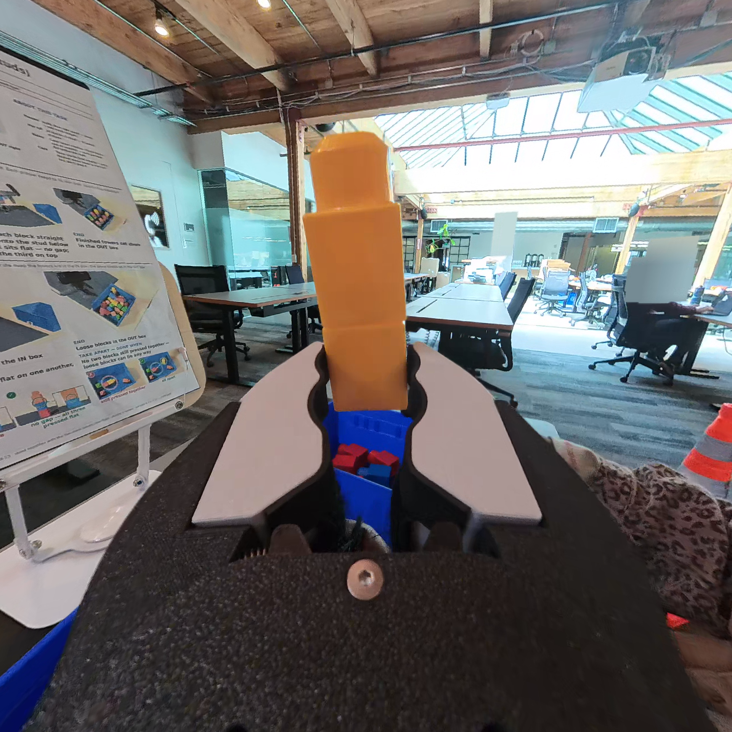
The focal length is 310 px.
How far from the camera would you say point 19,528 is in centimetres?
35.4

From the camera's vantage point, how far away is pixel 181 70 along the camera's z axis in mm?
3976

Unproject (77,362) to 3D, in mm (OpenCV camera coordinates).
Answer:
(-338, -4, 359)

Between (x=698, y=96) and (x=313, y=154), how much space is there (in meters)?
6.34

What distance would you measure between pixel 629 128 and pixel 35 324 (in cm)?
628.5

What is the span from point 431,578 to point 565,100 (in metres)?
6.08

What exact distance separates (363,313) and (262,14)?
4831mm

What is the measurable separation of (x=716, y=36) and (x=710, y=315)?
2.45 metres

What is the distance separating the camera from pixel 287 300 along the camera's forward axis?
8.758 feet

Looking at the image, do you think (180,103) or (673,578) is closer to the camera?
(673,578)

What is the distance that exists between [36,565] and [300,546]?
0.55 m

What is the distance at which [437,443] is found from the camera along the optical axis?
0.258 feet

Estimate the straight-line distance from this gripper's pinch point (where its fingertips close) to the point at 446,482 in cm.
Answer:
8.5

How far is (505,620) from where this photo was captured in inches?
1.78

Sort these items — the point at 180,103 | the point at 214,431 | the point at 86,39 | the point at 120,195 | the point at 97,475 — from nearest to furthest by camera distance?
the point at 214,431 < the point at 120,195 < the point at 97,475 < the point at 86,39 < the point at 180,103

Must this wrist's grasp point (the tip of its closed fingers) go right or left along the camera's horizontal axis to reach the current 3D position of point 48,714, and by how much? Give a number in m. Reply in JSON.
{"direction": "left", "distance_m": 0.042}

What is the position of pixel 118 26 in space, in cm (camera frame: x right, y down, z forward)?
(-265.1, -363.9, 328.8)

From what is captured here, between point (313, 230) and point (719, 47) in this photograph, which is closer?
point (313, 230)

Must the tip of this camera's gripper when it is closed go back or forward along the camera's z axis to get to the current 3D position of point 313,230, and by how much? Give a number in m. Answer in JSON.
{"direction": "back", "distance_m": 0.047}

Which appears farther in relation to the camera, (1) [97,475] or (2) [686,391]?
(2) [686,391]

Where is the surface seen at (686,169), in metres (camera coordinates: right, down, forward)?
(4.617, -2.834, 4.420)

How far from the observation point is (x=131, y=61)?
3.77 metres

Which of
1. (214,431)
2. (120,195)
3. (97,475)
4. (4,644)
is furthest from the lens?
(97,475)

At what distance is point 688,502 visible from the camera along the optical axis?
0.30 m

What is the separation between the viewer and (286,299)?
8.700ft

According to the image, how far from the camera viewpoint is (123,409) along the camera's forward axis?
0.40 m

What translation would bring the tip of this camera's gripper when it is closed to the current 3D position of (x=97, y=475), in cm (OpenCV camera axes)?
(-136.6, 56.4, 141.8)
